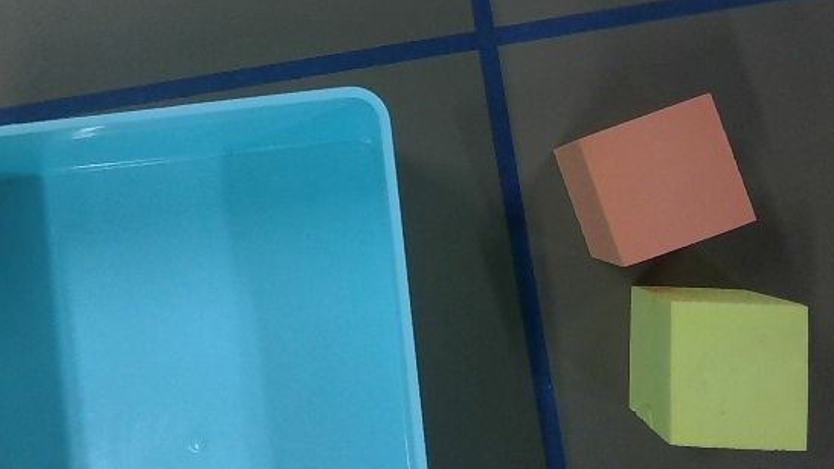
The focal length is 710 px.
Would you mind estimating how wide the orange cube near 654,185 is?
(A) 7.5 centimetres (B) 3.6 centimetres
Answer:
A
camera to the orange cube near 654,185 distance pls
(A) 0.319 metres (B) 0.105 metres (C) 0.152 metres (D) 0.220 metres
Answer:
A
